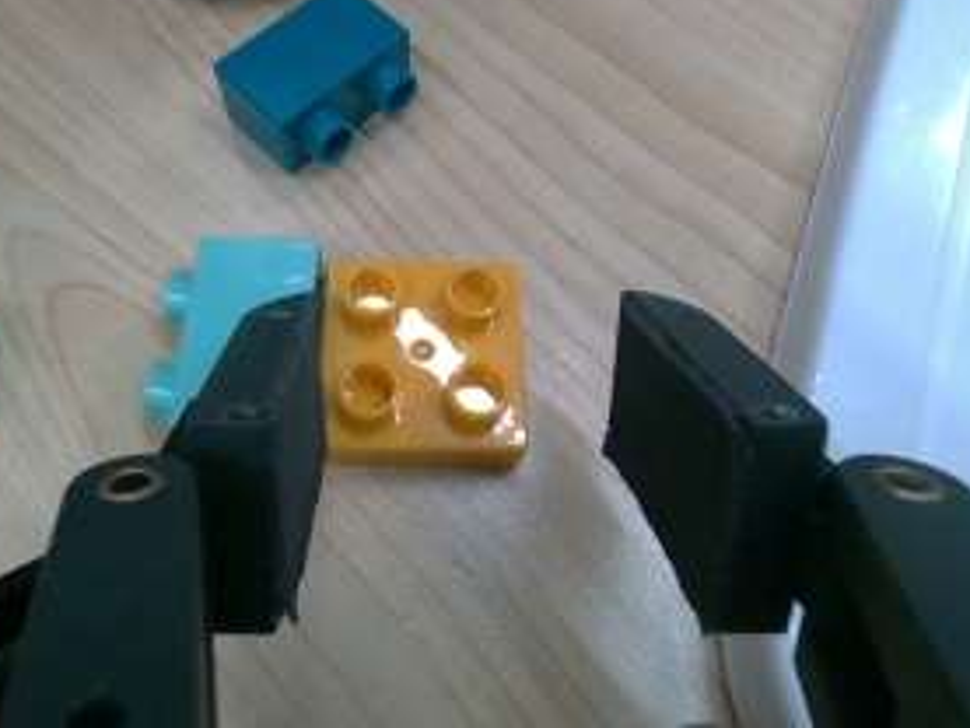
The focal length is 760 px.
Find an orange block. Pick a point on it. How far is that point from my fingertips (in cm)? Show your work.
Where the fingertips would meet: at (467, 352), depth ≈ 11.2 cm
Orange block: at (421, 316), depth ≈ 10.3 cm
Ahead = object depth - fingertip depth = 10.3 - 11.2 = -0.9 cm
Right of the fingertips ≈ -0.7 cm
Down from the fingertips ≈ -0.5 cm
Total distance = sqrt(ahead^2 + right^2 + down^2) = sqrt((-0.9)^2 + (-0.7)^2 + (-0.5)^2) = 1.2 cm
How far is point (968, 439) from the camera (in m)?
0.117
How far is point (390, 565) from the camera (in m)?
0.114
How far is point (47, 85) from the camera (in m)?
0.153
